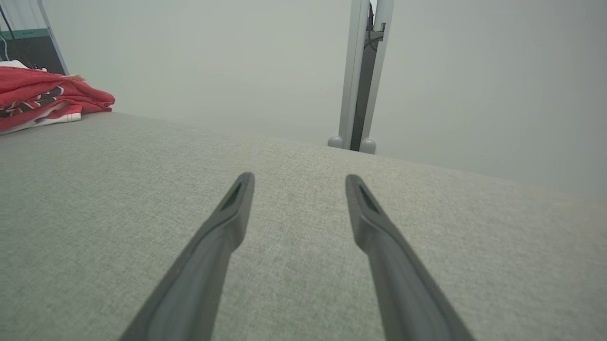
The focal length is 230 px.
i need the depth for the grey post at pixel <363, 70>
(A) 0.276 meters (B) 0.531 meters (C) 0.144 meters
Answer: (B)
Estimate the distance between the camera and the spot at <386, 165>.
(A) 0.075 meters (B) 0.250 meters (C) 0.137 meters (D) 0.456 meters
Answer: (B)
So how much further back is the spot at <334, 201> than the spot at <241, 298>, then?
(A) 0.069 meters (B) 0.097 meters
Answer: (A)
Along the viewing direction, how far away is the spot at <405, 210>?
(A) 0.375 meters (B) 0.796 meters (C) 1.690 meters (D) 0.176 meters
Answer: (D)
